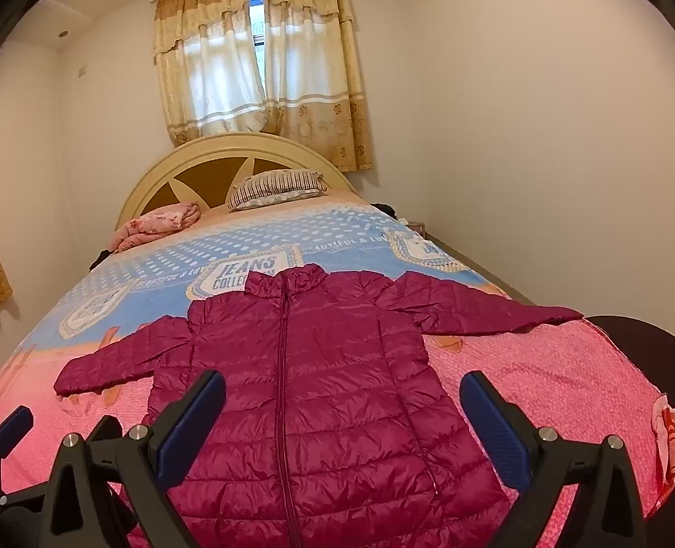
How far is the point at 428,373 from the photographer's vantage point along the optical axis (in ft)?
1.15

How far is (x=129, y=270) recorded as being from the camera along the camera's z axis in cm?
96.9

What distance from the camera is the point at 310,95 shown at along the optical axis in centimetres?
173.6

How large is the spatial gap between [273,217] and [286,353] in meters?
1.02

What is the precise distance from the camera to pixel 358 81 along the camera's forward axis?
1.71 metres

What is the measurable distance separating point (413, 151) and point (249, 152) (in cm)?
125.3

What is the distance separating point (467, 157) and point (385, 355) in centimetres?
159.7

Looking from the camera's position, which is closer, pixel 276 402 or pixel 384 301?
pixel 276 402

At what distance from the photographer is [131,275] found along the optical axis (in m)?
0.91

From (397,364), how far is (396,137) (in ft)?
6.68

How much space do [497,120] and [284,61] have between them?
1491 mm

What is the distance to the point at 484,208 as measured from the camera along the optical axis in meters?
1.51

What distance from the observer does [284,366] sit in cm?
40.5

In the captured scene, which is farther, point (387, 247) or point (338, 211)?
point (338, 211)

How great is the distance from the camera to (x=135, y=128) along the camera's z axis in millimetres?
1530

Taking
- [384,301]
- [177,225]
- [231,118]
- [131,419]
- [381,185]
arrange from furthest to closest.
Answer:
[381,185] > [231,118] > [177,225] > [384,301] > [131,419]

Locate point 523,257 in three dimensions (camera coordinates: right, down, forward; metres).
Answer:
(0.994, -0.104, 1.267)

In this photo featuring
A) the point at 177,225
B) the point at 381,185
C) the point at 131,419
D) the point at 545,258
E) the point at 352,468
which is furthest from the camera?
the point at 381,185

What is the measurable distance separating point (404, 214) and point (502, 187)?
1.01 metres

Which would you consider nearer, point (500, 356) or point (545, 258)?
point (500, 356)

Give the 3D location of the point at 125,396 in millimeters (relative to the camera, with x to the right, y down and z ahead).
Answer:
(-373, 207, 353)

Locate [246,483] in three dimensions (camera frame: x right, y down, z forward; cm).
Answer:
(-10.2, 22.7, 23.2)

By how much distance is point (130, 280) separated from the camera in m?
0.86
